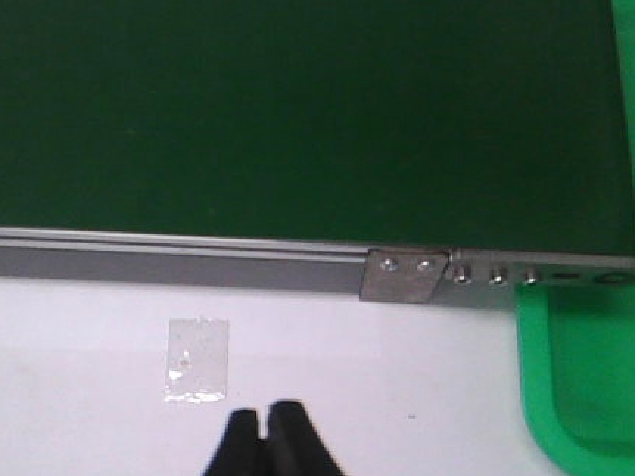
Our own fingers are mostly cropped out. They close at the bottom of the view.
Along the approach vector, what's the offset from the TCP to the green tray seen at (626, 369), in centimetres? Answer: 21.3 cm
To grab the green tray seen at (626, 369), do I steer left or right? Answer: right
